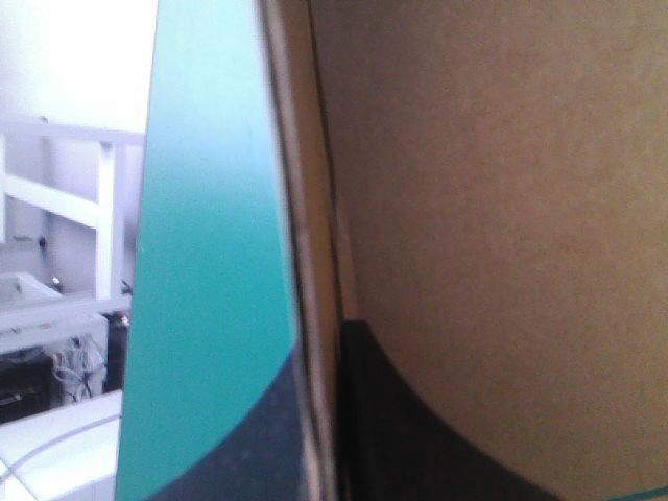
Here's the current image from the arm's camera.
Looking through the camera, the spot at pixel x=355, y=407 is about 8.4cm away.
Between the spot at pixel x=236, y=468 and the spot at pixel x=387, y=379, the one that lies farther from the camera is the spot at pixel x=387, y=379.
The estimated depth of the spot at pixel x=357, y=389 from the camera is 8.7cm.
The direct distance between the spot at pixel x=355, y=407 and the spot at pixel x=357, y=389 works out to 0.3cm.
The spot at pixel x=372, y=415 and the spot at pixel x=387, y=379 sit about 1.2cm from each other.
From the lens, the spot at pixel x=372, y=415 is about 7.8cm away.
